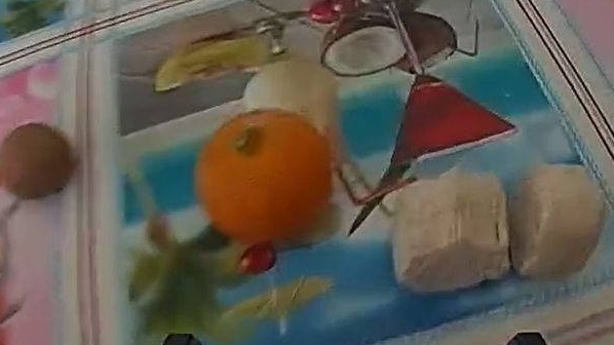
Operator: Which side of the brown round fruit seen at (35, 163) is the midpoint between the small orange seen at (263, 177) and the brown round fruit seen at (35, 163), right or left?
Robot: right
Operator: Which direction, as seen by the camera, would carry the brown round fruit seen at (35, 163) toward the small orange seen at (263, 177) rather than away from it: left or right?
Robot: right
